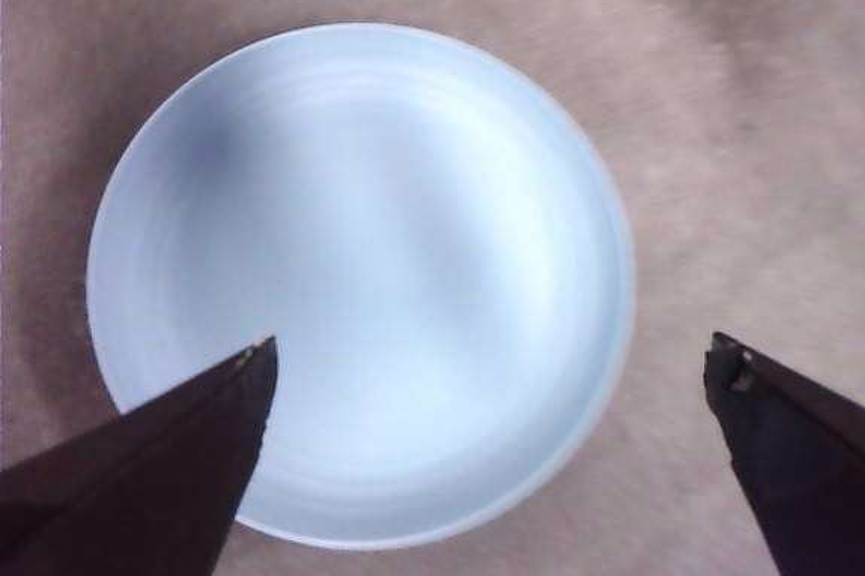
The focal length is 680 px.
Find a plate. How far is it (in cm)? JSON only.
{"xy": [363, 193], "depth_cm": 28.7}
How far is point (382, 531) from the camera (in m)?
0.23
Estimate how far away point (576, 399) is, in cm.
27.0
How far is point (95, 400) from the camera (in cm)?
24.3
